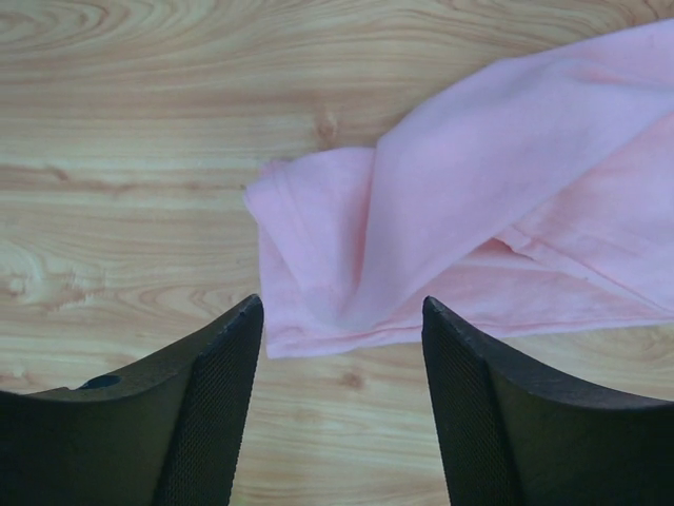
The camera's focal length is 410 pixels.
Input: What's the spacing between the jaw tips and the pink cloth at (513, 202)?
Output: Approximately 14.7 centimeters
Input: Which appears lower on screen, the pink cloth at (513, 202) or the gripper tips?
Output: The gripper tips
